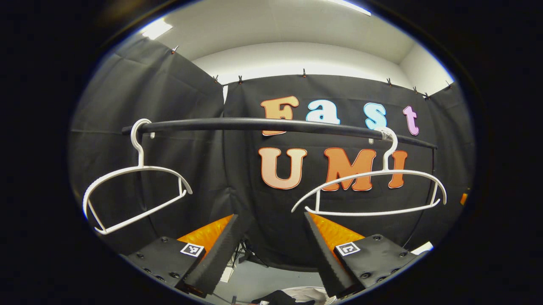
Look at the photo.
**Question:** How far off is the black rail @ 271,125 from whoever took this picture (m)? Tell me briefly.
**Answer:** Approximately 0.171 m.

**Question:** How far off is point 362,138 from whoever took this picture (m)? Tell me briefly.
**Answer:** Approximately 0.759 m.

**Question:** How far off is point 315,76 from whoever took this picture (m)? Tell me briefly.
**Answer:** Approximately 0.902 m.

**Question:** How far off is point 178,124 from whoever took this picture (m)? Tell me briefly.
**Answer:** Approximately 0.156 m.

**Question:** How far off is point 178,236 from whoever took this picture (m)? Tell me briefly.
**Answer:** Approximately 0.496 m.

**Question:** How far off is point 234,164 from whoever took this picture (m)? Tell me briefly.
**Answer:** Approximately 1.010 m.

